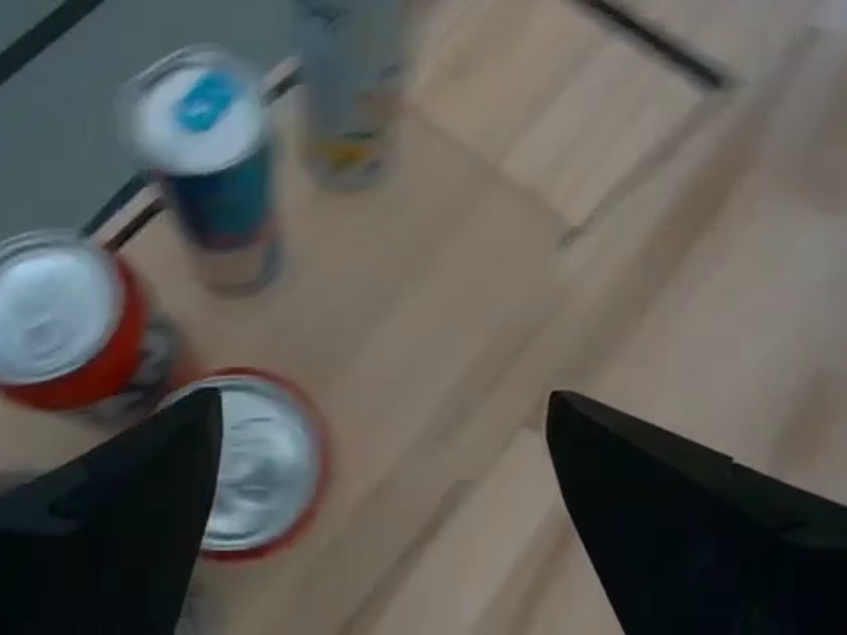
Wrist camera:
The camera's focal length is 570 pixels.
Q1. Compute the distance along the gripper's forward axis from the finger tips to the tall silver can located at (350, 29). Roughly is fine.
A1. Ignoring sideways offset, the tall silver can located at (350, 29) is ahead of the fingertips along the gripper's pointing direction by 15 centimeters.

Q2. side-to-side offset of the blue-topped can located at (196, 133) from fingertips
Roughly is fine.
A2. I need to move sideways to line up with the blue-topped can located at (196, 133), and the move is 6 centimeters to the left.

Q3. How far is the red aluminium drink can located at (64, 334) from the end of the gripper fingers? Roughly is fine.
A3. The separation between the fingertips and the red aluminium drink can located at (64, 334) measures 13 centimeters.

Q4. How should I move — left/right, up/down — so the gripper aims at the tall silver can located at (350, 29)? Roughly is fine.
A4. To aim the arm at the tall silver can located at (350, 29), jog it 1 centimeter to the left and 9 centimeters up.

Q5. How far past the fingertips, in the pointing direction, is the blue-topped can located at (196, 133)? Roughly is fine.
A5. The axial distance from the jaws to the blue-topped can located at (196, 133) is 11 centimeters.

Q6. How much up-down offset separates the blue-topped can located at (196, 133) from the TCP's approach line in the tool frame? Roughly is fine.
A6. Viewed through the wrist-mounted camera, the blue-topped can located at (196, 133) is displaced vertically from the gripper's boresight by 5 centimeters up.

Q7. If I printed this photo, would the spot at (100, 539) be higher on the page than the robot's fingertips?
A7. No.

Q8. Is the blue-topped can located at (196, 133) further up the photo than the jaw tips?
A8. Yes.

